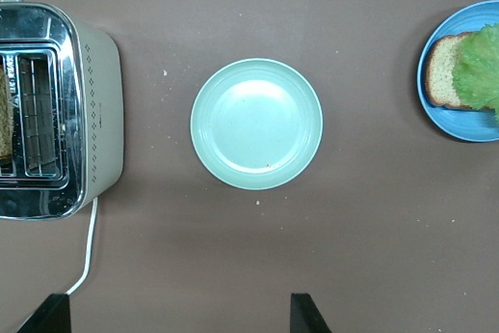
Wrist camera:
Q: The toaster at 60,61, relative to the gripper: left side or right side?
A: Left
Q: Determine the axial distance between the fingertips and the toaster at 60,61.
A: 26.0 cm
Q: Please tell me if, in the camera image, the end effector must shift up or down to be aimed at the toaster at 60,61.
A: Up
